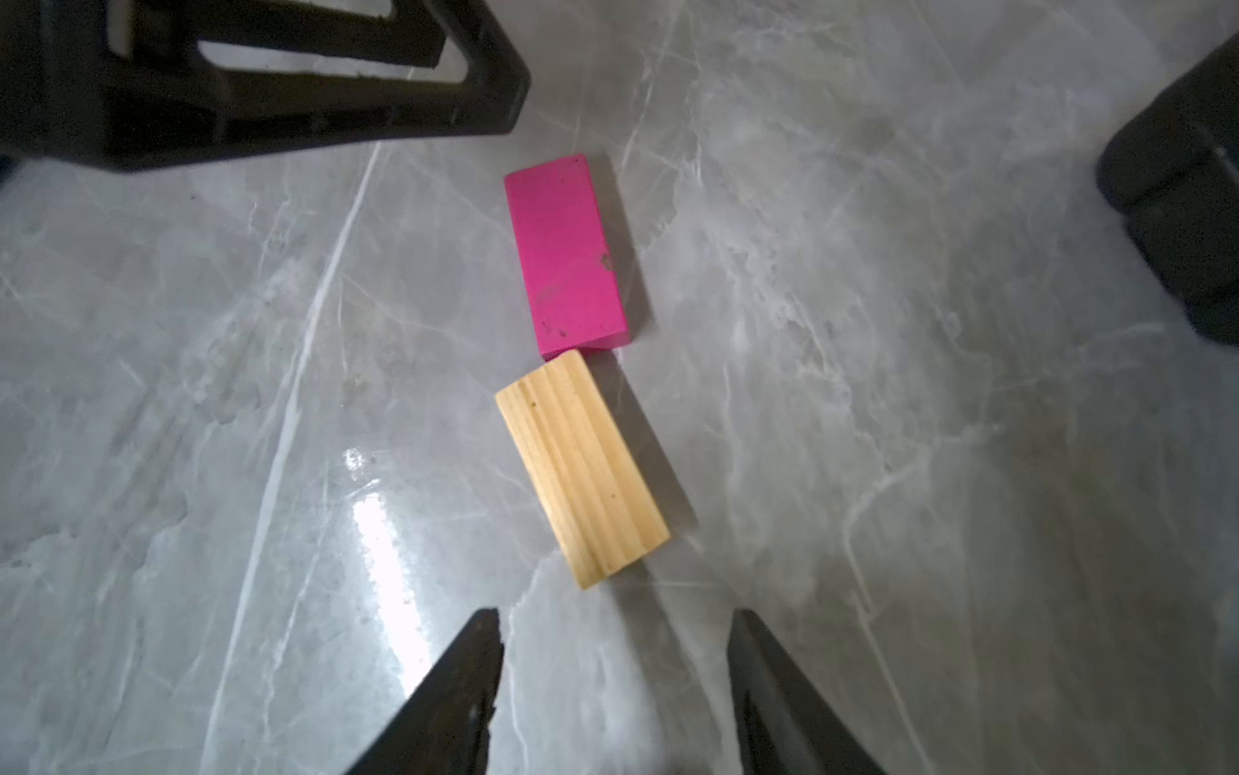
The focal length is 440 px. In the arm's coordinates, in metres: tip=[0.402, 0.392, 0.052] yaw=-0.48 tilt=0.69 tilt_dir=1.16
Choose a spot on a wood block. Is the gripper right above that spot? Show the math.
Wood block: pixel (608, 526)
Where the gripper would land: (625, 595)
Error right in the image: about -0.005 m
Error up in the image: about 0.020 m
Image right, in the arm's axes = (cos(yaw), sin(yaw)) = (cos(-0.48), sin(-0.48)) = (0.887, -0.462)
Image up, in the arm's axes = (-sin(yaw), cos(yaw)) = (0.462, 0.887)
Move = error right * image right + error up * image up = -0.005 * (0.887, -0.462) + 0.020 * (0.462, 0.887) = (0.005, 0.020) m
New position = tip + move = (0.402, 0.392) + (0.005, 0.020) = (0.407, 0.412) m
Distance to move = sqrt(0.005^2 + 0.020^2) = 0.021 m
Lined up (within 0.02 m)? 0.021 >= 0.02, so no
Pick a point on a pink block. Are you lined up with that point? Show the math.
Pink block: pixel (557, 221)
Where the gripper would land: (625, 595)
Error right in the image: about -0.022 m
Error up in the image: about 0.107 m
Image right, in the arm's axes = (cos(yaw), sin(yaw)) = (cos(-0.48), sin(-0.48)) = (0.887, -0.462)
Image up, in the arm's axes = (-sin(yaw), cos(yaw)) = (0.462, 0.887)
Move = error right * image right + error up * image up = -0.022 * (0.887, -0.462) + 0.107 * (0.462, 0.887) = (0.030, 0.105) m
New position = tip + move = (0.402, 0.392) + (0.030, 0.105) = (0.432, 0.497) m
Distance to move = sqrt(0.030^2 + 0.105^2) = 0.109 m
Lined up (within 0.02 m)? 0.109 >= 0.02, so no
